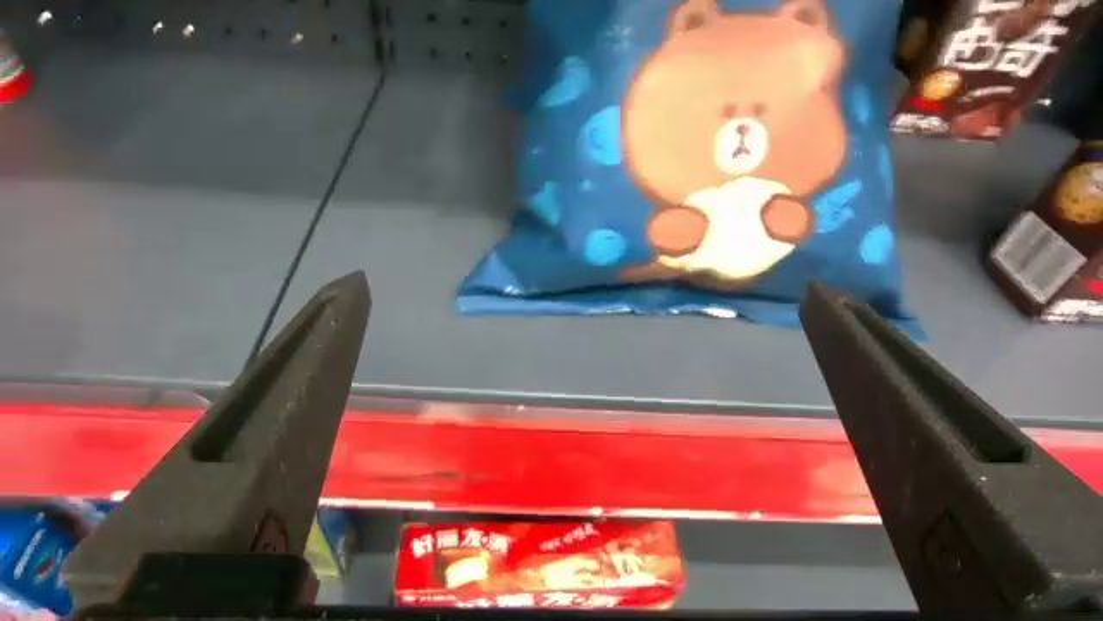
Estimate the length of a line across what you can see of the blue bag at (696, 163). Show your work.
True span ≈ 15.3 cm
Edge pixels: (517, 163), (891, 163)
Span in the image = 891 - 517 = 374 px
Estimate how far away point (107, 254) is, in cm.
25.0
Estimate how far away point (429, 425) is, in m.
0.217
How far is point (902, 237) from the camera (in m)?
0.320
